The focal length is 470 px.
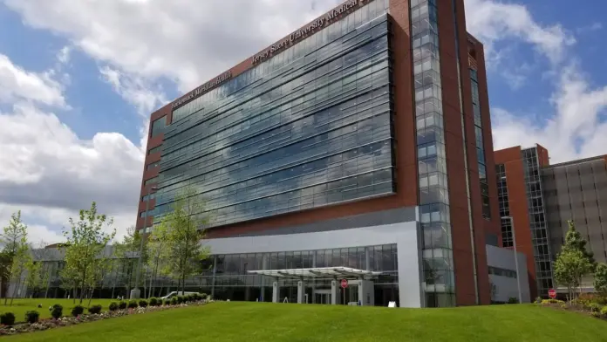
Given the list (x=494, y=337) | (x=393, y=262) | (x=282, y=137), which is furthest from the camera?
(x=282, y=137)

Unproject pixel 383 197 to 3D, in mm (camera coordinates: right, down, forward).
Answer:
(9866, 3289, 58312)

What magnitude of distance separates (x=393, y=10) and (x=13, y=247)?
55800 mm

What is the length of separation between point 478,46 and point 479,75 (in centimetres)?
554

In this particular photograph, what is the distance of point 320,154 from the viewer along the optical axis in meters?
68.1

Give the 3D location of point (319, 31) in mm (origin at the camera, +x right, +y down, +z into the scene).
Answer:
(2491, -21474, 72812)

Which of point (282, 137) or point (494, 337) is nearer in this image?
point (494, 337)

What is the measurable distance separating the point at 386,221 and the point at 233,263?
1026 inches

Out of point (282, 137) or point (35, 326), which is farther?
point (282, 137)

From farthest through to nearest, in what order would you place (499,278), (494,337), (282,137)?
(282,137) → (499,278) → (494,337)

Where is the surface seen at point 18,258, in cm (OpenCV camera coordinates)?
(-3509, 1080, 5812)

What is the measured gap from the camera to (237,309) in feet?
104

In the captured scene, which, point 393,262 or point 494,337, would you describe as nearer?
point 494,337

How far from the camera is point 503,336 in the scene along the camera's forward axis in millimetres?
22984

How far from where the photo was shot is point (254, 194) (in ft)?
262

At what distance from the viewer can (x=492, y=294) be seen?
60.6 m

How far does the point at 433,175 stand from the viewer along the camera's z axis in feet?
179

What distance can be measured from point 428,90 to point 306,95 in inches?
838

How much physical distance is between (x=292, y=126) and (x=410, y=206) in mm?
26531

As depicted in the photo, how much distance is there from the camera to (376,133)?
6019cm

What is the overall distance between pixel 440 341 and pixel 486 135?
189 feet

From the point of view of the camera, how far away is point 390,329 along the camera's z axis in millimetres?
24031

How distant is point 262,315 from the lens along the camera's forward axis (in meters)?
28.4
